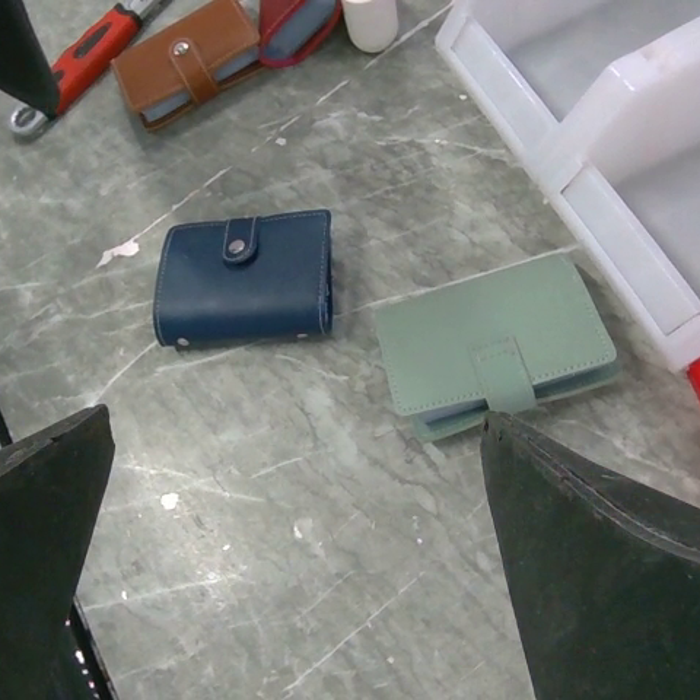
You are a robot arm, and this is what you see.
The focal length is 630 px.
Prompt: If a hand at the photo's centre reaches for the pale green wallet, does it go left or right?
Response: Right

Prompt: If the gripper slid straight sideways into the pale green wallet, which side of the pale green wallet, as the camera sees it, would not take the hit, left or right?
Response: Right

